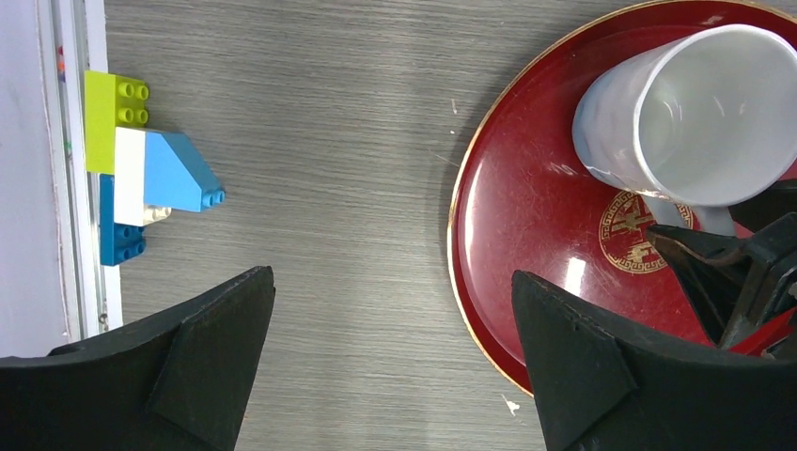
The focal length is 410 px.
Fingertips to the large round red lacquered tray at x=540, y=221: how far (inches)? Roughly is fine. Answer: Around 7 inches
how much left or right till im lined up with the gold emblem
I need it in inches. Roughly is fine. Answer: 7 inches right
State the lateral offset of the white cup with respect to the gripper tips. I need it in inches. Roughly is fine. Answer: 7 inches right
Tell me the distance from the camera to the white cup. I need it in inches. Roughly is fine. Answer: Around 10 inches
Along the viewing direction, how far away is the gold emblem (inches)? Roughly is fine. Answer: Around 12 inches
